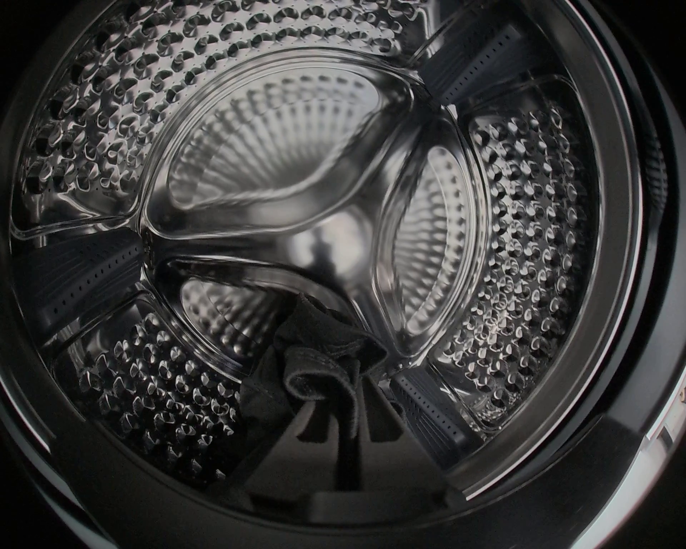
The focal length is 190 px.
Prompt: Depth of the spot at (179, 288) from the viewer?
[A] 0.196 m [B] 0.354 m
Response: [A] 0.196 m

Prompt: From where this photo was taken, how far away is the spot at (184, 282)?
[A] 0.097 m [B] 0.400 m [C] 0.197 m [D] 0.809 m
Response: [C] 0.197 m

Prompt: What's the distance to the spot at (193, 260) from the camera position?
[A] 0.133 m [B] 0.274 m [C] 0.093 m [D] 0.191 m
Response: [D] 0.191 m

